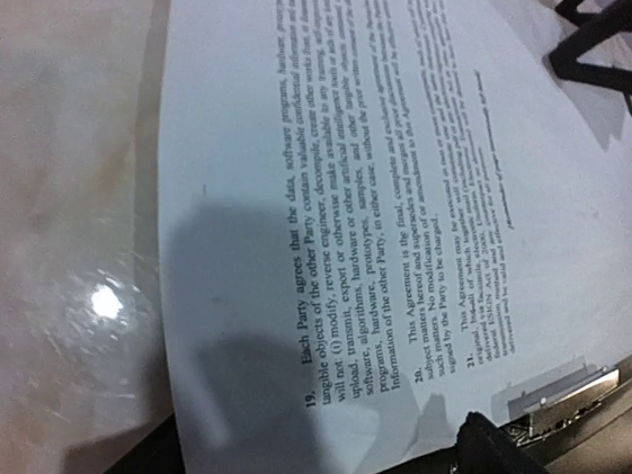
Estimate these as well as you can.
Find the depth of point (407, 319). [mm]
Approximately 116 millimetres.
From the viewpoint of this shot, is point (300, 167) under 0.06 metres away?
no
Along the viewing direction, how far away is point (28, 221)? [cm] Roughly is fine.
It's 9 centimetres away.
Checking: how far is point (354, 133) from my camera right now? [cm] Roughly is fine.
About 12 centimetres.
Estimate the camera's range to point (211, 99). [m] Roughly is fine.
That's 0.11 metres.
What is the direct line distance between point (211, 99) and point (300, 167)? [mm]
Around 34 millimetres.
